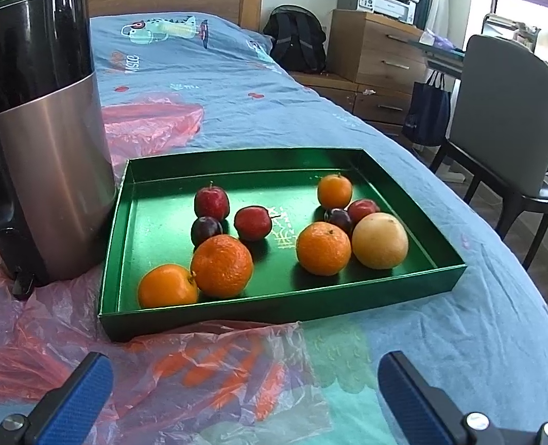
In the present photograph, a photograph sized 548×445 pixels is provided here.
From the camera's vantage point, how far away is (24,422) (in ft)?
0.17

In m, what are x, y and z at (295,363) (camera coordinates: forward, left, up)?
(0.180, -0.015, -0.085)

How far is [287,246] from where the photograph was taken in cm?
28.3

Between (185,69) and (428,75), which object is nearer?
(185,69)

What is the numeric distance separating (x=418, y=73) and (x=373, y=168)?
64.55 inches

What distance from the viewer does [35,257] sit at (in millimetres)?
200

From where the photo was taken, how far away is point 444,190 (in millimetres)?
427

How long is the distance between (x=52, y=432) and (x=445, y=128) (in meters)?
1.90

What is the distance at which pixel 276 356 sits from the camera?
180 mm

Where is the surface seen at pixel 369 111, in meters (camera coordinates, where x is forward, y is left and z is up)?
(1.673, -0.542, 0.635)

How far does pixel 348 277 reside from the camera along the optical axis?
26.0 cm

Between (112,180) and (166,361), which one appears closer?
(166,361)

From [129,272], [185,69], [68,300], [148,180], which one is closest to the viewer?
[68,300]

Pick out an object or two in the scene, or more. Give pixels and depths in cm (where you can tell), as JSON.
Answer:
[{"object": "chair", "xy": [507, 123]}, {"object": "green tray", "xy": [399, 285], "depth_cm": 23.1}]

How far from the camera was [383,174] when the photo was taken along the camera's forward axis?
37.0 centimetres

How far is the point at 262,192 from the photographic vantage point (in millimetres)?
352

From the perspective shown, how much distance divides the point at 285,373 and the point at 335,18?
2.00 metres

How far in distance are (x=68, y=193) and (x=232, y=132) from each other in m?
0.32
